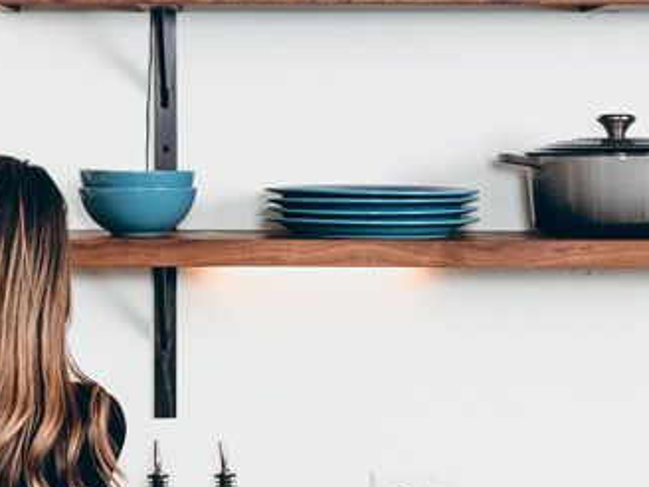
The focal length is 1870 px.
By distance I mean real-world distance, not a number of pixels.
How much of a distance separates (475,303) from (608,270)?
197 millimetres

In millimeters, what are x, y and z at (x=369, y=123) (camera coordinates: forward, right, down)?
(2666, 63, -171)

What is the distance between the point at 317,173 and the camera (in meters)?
2.67

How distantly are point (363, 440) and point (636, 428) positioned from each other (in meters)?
0.39

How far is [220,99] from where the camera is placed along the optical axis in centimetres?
266

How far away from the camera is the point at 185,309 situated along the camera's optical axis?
2.66 metres

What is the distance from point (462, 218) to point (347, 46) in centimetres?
33

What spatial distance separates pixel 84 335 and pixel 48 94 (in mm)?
347

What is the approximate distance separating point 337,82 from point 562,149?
0.37m

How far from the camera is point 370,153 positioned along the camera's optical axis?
2667 millimetres

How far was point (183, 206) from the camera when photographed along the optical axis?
248 cm

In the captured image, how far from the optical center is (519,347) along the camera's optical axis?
267 cm

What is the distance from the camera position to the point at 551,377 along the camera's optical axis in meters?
2.68

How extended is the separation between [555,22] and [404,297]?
446mm

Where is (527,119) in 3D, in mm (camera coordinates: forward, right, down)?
(2668, 289, -176)

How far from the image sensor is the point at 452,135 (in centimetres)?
267

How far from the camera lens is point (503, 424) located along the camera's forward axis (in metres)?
2.68

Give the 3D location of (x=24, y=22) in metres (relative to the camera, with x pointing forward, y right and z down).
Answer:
(2.65, -0.43, -0.31)
